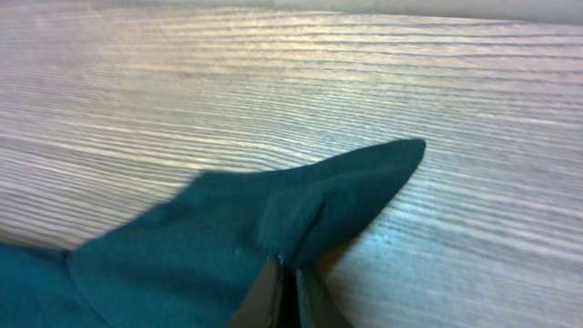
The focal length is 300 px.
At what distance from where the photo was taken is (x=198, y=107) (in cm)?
23.0

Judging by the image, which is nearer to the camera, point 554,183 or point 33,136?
point 554,183

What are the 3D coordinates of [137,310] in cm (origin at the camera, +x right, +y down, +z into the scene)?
(-8.9, 8.6, 17.1)

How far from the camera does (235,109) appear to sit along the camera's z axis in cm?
22.4

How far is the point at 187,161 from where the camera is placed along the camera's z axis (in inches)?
8.44

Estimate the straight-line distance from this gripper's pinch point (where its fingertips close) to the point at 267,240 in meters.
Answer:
0.080

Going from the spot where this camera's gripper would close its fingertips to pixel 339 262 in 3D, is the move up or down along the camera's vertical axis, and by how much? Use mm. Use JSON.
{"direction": "down", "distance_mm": 24}

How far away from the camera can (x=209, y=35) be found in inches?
10.09

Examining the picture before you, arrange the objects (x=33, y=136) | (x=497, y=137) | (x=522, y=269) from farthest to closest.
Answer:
(x=33, y=136), (x=497, y=137), (x=522, y=269)

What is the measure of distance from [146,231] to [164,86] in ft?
0.397

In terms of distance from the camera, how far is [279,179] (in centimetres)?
19.5

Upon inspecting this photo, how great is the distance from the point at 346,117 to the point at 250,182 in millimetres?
80

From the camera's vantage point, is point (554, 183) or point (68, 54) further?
point (68, 54)

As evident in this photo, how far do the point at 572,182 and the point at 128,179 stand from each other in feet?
0.932

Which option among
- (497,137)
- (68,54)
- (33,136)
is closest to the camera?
(497,137)

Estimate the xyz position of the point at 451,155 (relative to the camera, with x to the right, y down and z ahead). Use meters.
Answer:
(0.102, -0.005, 0.184)

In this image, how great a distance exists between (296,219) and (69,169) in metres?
0.188

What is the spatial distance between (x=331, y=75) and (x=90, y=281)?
0.212 m

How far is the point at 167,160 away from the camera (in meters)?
0.218

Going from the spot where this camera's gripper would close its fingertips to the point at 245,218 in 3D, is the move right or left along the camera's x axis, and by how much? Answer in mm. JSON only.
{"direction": "left", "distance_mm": 27}

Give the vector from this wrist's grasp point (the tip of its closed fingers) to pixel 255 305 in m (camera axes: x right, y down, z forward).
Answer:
(-0.007, -0.005, -0.033)

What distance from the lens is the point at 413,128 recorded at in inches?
7.66

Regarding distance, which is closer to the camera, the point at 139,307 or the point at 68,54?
the point at 139,307

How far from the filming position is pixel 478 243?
0.163m

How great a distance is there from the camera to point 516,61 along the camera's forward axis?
19.9 centimetres

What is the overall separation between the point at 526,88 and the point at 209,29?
0.245 meters

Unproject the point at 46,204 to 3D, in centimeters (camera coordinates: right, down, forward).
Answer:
(-18.5, 3.2, 22.2)
